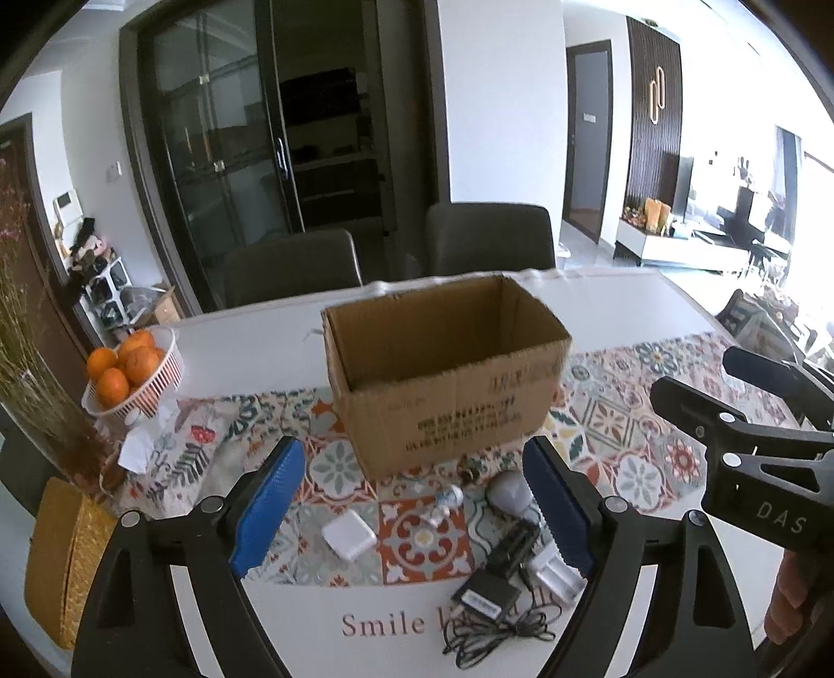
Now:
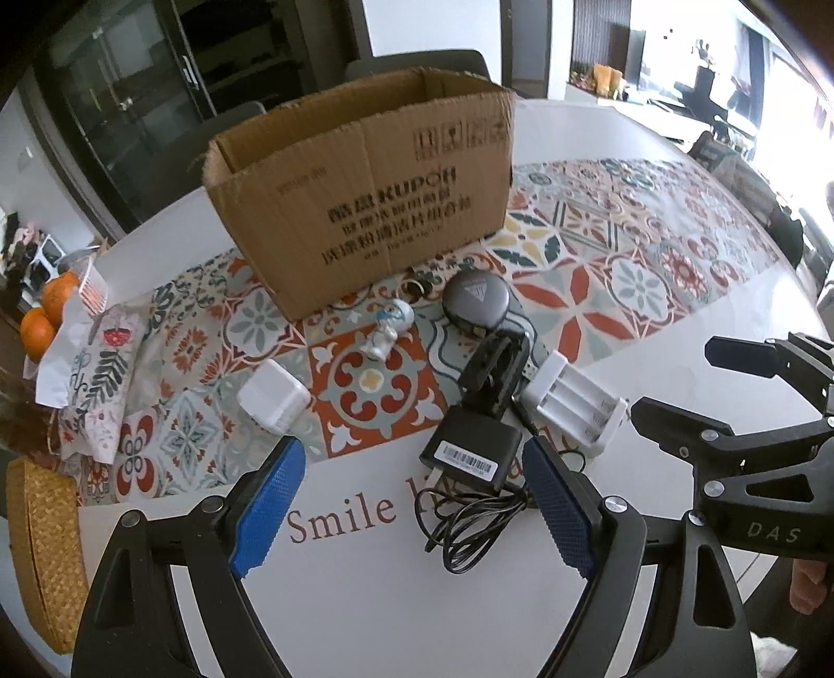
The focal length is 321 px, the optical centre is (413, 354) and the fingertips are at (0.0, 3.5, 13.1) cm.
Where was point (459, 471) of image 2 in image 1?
[475, 610]
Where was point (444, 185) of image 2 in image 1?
[504, 407]
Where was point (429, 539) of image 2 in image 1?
[447, 646]
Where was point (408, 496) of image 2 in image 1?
[436, 618]
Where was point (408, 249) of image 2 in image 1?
[467, 443]
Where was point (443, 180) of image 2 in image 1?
[504, 405]
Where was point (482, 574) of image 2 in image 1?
[480, 671]
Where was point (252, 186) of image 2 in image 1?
[371, 403]
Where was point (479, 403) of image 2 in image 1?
[497, 569]
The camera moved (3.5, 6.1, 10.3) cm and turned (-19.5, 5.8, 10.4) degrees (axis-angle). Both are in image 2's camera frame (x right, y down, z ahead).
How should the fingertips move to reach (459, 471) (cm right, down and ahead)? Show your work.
Match in image 1: (475, 610)
Lens distortion: too large to triangulate
Estimated depth ≈ 17.7 cm
Right of the camera ≈ 2.7 cm
Down from the camera ≈ 6.8 cm
From the fingertips = (right, down, depth) − fingertips = (2.7, 6.8, 17.7) − (0.0, 3.5, 13.1) = (2.7, 3.3, 4.6) cm
Would closing now pinch that exact spot? no
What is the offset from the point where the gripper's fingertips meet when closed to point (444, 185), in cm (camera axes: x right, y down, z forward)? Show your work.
Match in image 1: (504, 407)
Lens distortion: too large to triangulate
Estimated depth ≈ 22.8 cm
Right of the camera ≈ 2.5 cm
Down from the camera ≈ -13.4 cm
From the fingertips = (right, down, depth) − fingertips = (2.5, -13.4, 22.8) − (0.0, 3.5, 13.1) = (2.5, -16.9, 9.7) cm
Would closing now pinch that exact spot? no
